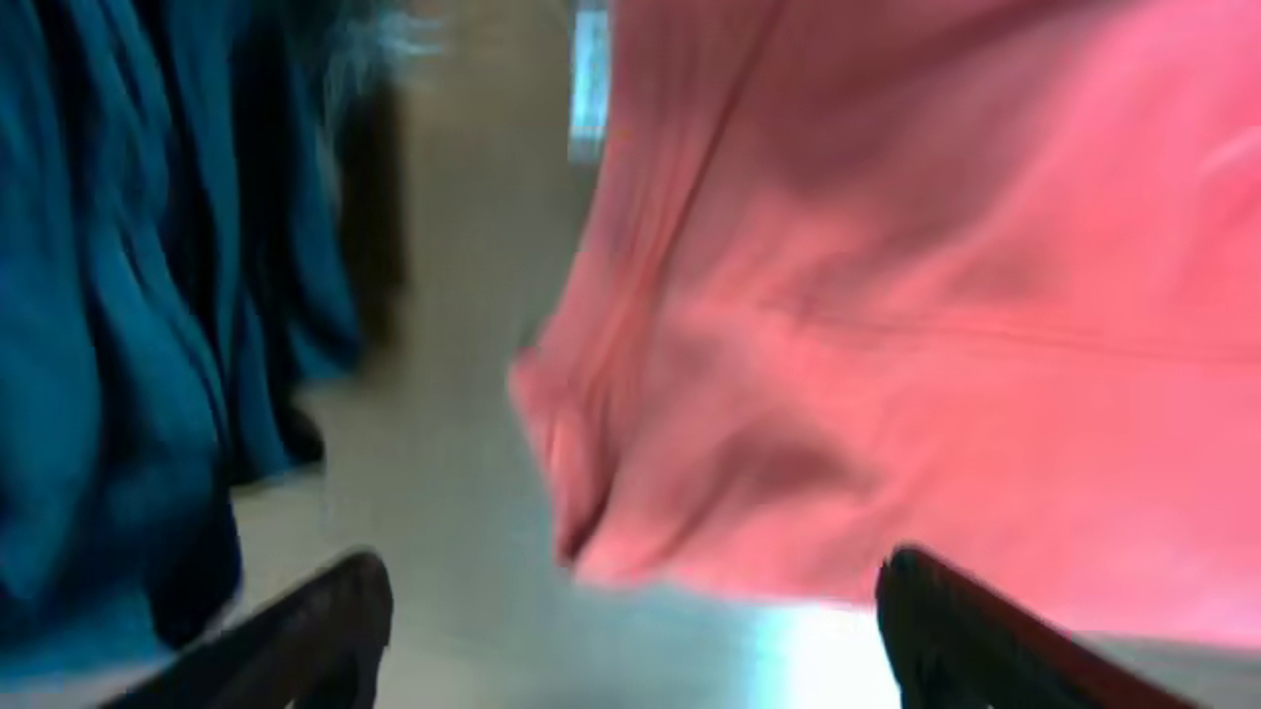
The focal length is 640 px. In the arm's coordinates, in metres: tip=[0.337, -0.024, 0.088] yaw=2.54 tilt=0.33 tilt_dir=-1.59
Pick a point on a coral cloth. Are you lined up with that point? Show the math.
Coral cloth: pixel (899, 337)
Going straight down, the gripper lands at: (694, 410)
Error right in the picture: about 0.056 m
Error up in the picture: about 0.024 m
Picture right, in the arm's axes = (cos(yaw), sin(yaw)) = (cos(2.54), sin(2.54)) = (-0.824, 0.566)
Picture up, in the arm's axes = (-sin(yaw), cos(yaw)) = (-0.566, -0.824)
Move = error right * picture right + error up * picture up = 0.056 * (-0.824, 0.566) + 0.024 * (-0.566, -0.824) = (-0.060, 0.012) m
Target = tip + move = (0.337, -0.024) + (-0.060, 0.012) = (0.277, -0.012) m
Distance to move = sqrt((-0.060)^2 + 0.012^2) = 0.061 m
Lined up (within 0.02 m)? 0.061 >= 0.02, so no
